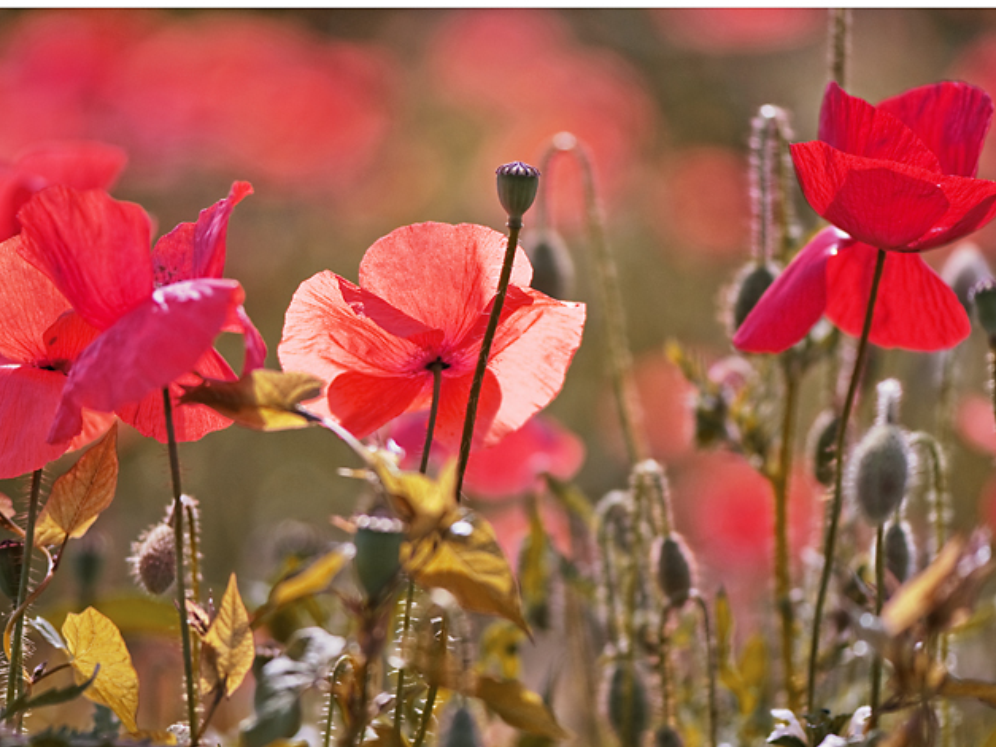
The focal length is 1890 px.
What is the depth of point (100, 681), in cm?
40.1
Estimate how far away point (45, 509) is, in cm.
41.0
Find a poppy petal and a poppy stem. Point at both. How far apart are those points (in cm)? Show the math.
Poppy petal: at (146, 348), depth: about 36.2 cm
Poppy stem: at (841, 477), depth: about 43.4 cm
Difference across the image: about 14.8 cm
Depth difference = 43.4 - 36.2 = 7.2 cm
Distance = sqrt(difference across the image^2 + depth difference^2) = sqrt(14.8^2 + 7.2^2) = 16.5 cm
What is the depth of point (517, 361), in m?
0.44
